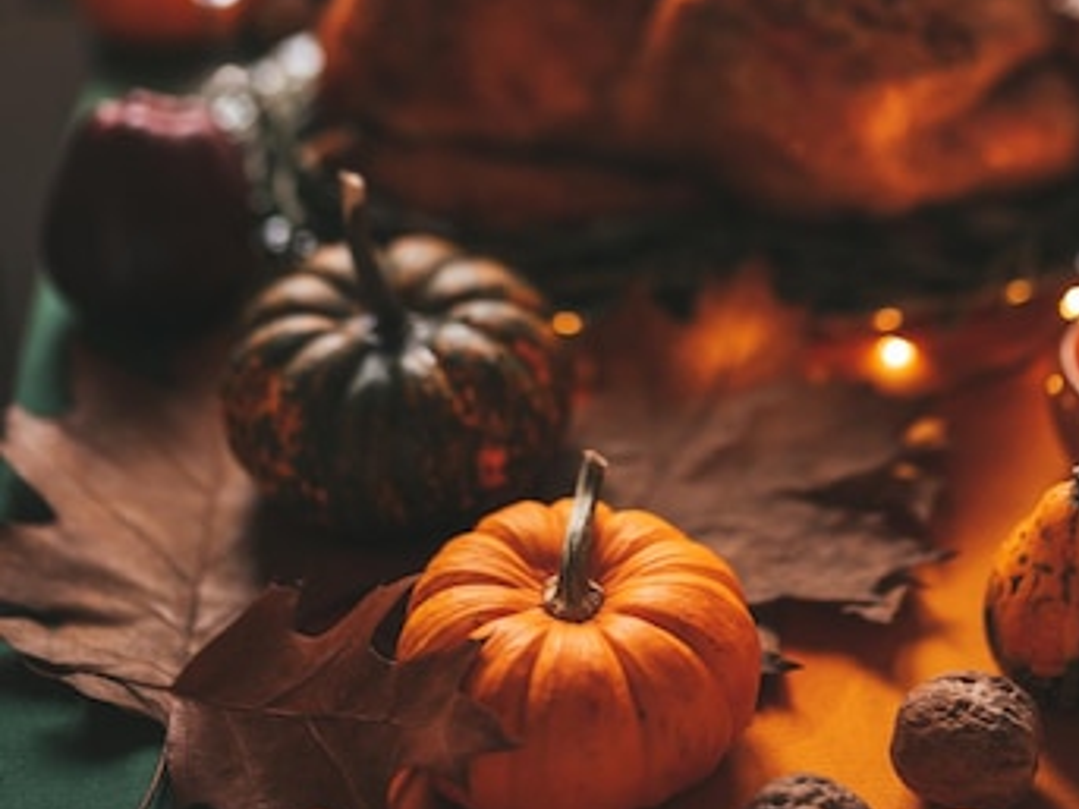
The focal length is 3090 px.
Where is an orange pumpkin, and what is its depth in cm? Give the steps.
Position in the image: (589, 656)
Opposite edges: (501, 511), (671, 794)
Apparent size = sqrt((671 - 501)^2 + (794 - 511)^2) = 330 px
True size ≈ 8.7 cm
Depth = focal length * true size / apparent size = 3090 * 8.7 / 330 = 81.5 cm
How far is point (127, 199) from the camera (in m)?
1.003
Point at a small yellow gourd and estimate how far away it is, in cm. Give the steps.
Position in the image: (1074, 599)
Opposite edges: (1077, 464), (1077, 706)
Apparent size = 706 - 464 = 242 px
True size ≈ 6.6 cm
Depth = focal length * true size / apparent size = 3090 * 6.6 / 242 = 84.3 cm
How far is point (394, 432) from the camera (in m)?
0.893
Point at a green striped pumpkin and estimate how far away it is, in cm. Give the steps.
Position in the image: (394, 385)
Opposite edges: (221, 385), (570, 382)
Apparent size = sqrt((570 - 221)^2 + (385 - 382)^2) = 349 px
True size ≈ 10.2 cm
Depth = focal length * true size / apparent size = 3090 * 10.2 / 349 = 90.3 cm
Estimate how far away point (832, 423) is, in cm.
93.9
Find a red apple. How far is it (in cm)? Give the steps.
Position in the image: (149, 215)
Opposite edges: (139, 89), (162, 332)
Apparent size = sqrt((162 - 139)^2 + (332 - 89)^2) = 244 px
True size ≈ 7.9 cm
Depth = focal length * true size / apparent size = 3090 * 7.9 / 244 = 100.0 cm
